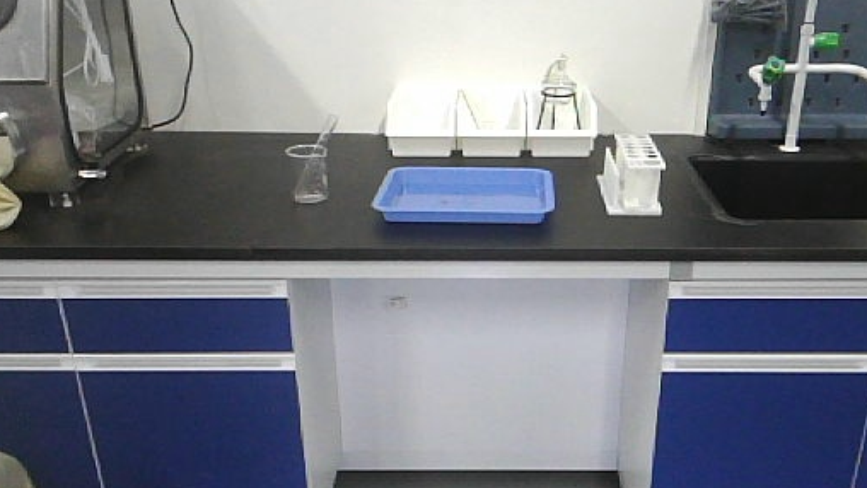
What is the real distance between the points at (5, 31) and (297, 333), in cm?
71.1
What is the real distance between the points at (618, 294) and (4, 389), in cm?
122.3
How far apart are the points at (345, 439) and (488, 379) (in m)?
0.380
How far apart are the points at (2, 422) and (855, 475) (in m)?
1.631
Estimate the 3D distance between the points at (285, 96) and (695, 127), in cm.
99.7
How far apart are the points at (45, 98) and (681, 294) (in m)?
1.168
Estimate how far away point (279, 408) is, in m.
1.566
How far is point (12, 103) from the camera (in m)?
1.490
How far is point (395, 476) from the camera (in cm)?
205.4
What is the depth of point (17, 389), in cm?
155.3
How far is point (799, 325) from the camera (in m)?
1.497
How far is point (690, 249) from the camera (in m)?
1.395
